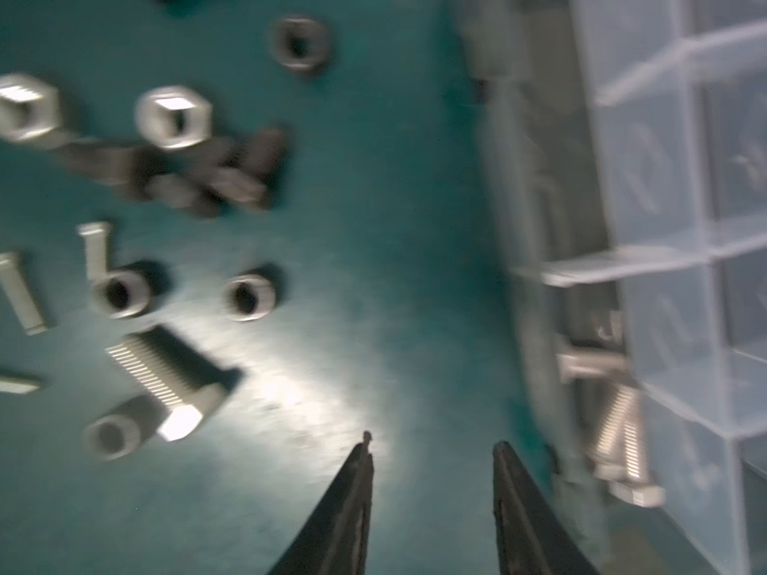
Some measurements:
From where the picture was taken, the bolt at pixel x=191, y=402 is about 145 mm away.
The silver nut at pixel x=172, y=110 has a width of 34 mm.
